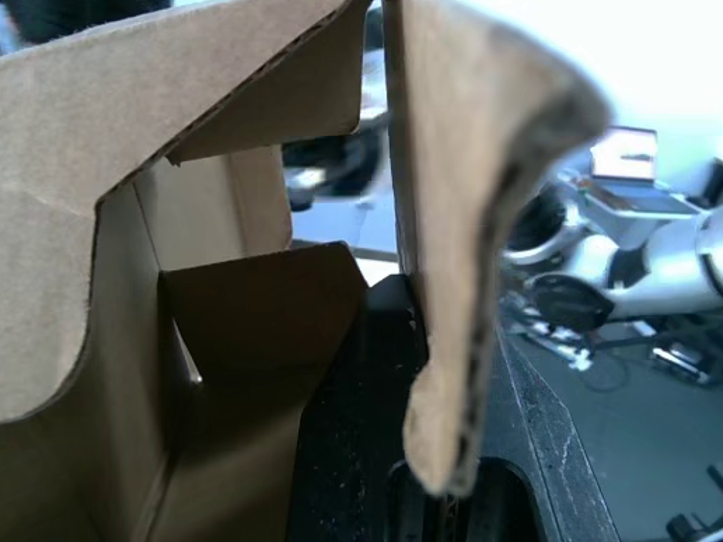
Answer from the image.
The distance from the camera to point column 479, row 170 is 5.8 cm.
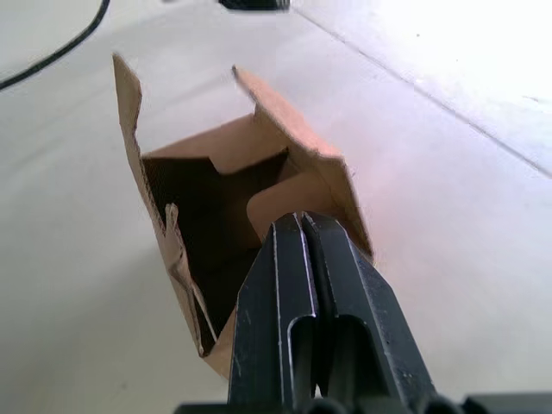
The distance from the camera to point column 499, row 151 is 22.4 cm.
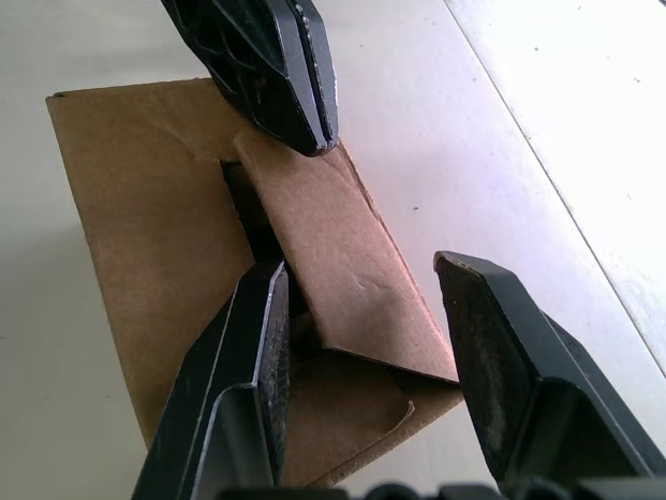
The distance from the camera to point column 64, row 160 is 9.9 cm.
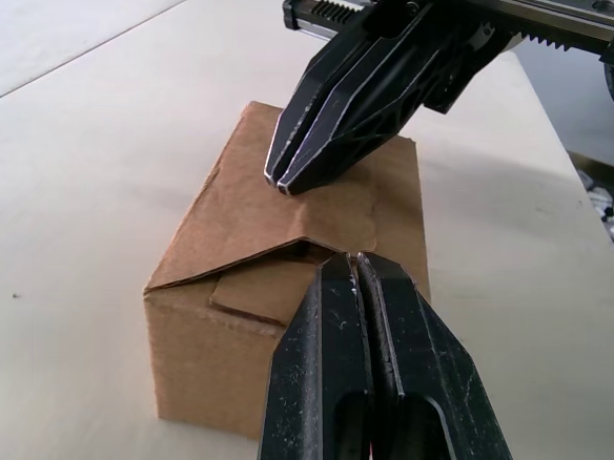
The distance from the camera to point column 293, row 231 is 10.4 cm.
